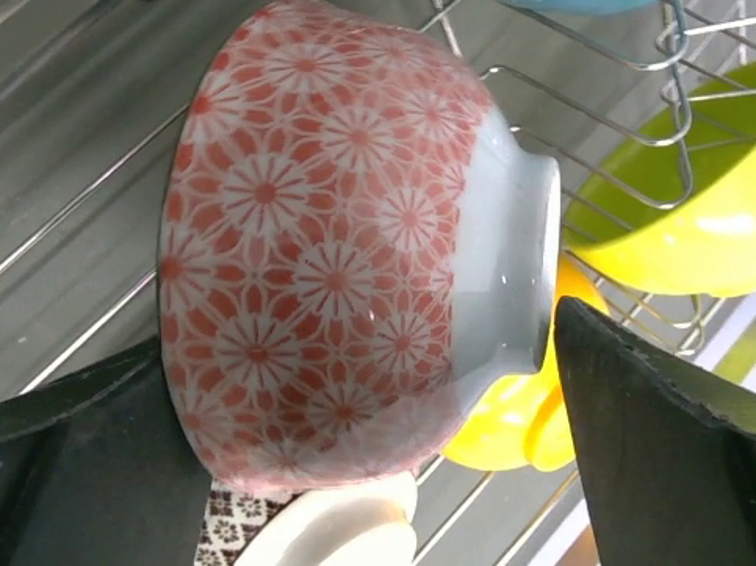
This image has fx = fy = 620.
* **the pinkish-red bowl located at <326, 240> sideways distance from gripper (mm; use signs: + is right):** -9
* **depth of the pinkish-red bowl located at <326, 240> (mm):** 90
